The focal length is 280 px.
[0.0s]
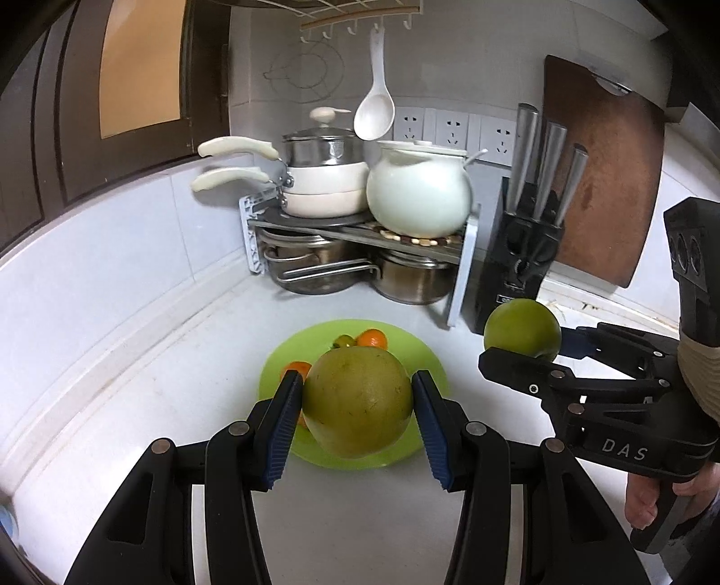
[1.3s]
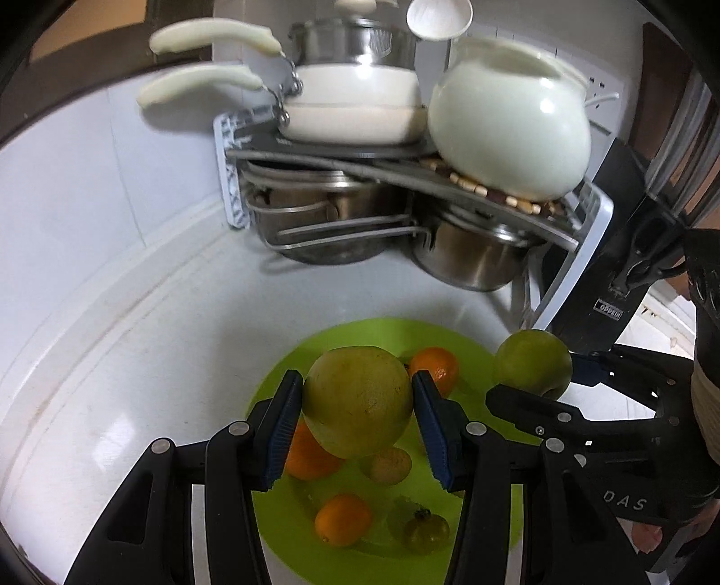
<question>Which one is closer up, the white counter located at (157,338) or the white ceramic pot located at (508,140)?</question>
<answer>The white ceramic pot</answer>
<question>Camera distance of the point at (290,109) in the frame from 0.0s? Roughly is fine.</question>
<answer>43 centimetres</answer>
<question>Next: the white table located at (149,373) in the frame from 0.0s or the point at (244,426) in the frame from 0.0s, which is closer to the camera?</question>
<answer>The point at (244,426) in the frame from 0.0s</answer>
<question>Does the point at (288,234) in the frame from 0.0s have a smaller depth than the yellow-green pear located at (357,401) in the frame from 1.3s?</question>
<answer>No</answer>
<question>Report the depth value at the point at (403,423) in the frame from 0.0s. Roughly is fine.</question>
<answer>11 centimetres</answer>
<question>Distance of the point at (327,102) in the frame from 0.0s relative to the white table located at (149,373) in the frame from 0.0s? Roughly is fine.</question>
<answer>55 centimetres</answer>
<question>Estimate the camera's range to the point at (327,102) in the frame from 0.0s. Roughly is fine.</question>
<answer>42 centimetres</answer>
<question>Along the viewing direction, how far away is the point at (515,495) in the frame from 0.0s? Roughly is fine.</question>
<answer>20 centimetres</answer>
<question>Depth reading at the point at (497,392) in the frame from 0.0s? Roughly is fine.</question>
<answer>31 centimetres</answer>
